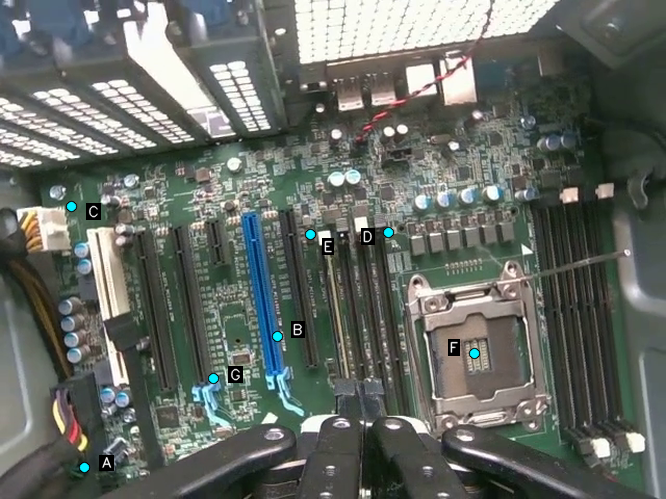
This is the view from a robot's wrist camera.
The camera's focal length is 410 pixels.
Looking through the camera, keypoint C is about 23.0 cm away.
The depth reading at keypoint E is 23.3 cm.
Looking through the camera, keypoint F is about 23.8 cm away.
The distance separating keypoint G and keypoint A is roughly 7.7 cm.
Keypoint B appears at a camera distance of 22.8 cm.
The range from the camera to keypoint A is 21.1 cm.
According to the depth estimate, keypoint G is 23.3 cm from the camera.
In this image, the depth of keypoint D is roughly 23.6 cm.
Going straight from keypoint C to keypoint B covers 13.8 cm.
